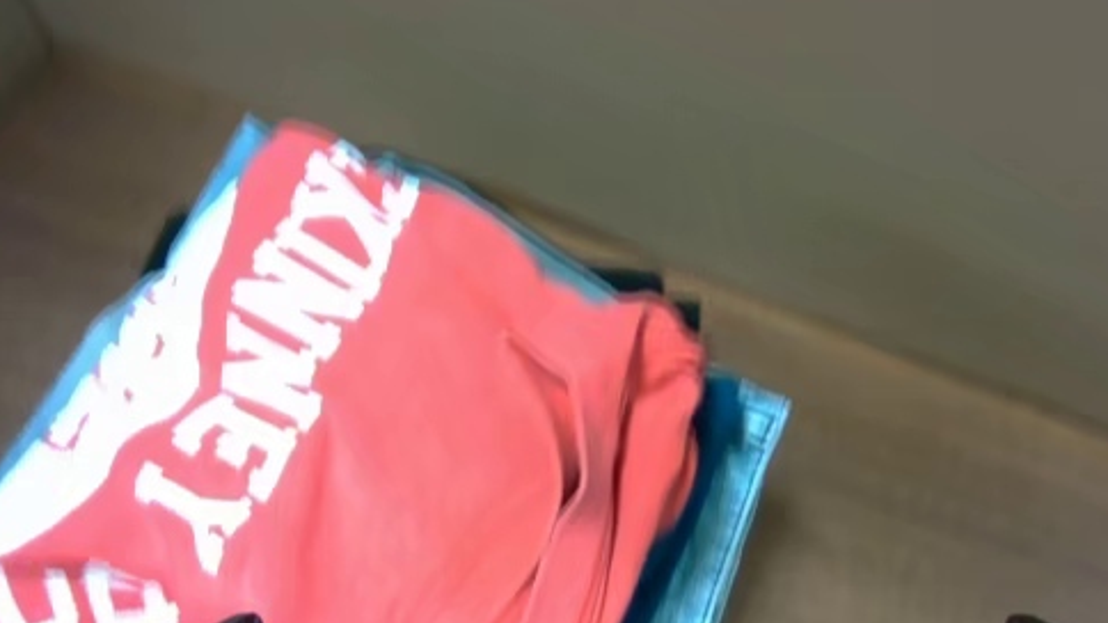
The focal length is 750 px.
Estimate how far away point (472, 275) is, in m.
0.26
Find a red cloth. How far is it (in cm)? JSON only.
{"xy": [413, 436], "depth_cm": 22.9}
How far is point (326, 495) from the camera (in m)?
0.22
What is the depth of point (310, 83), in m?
0.42
